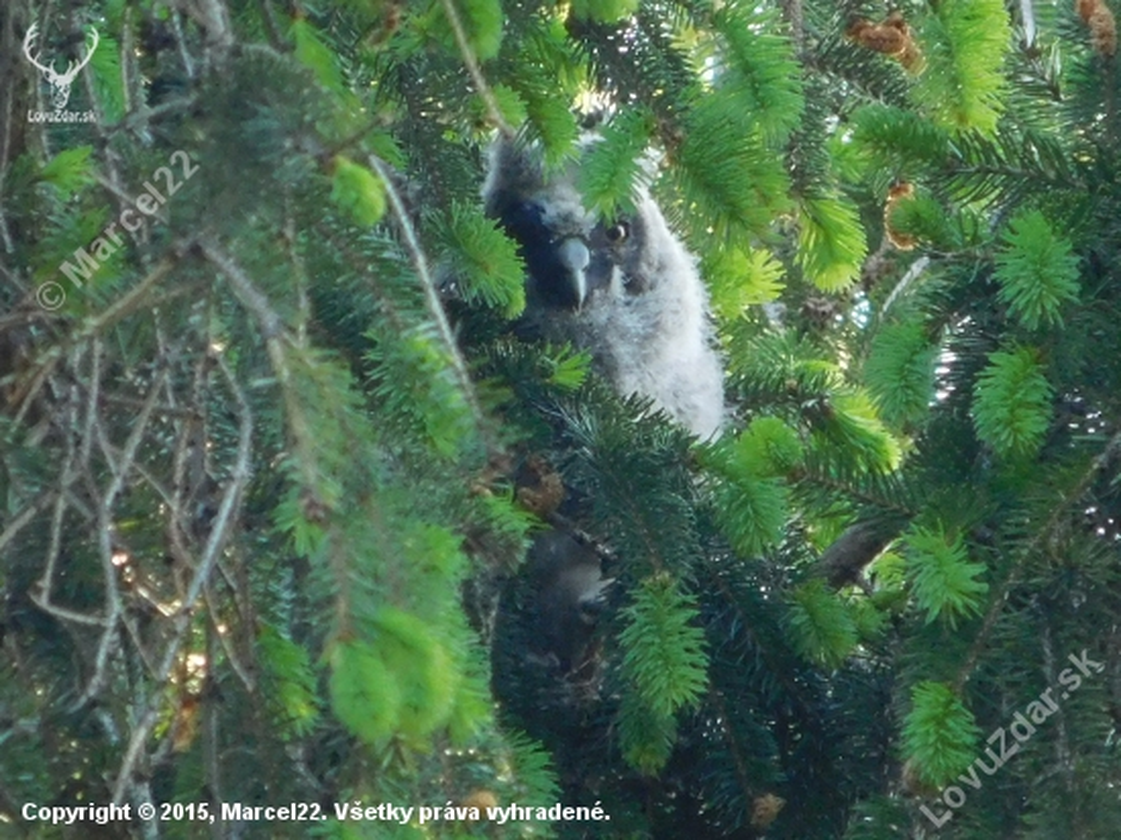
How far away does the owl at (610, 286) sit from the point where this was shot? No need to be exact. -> 4 feet.
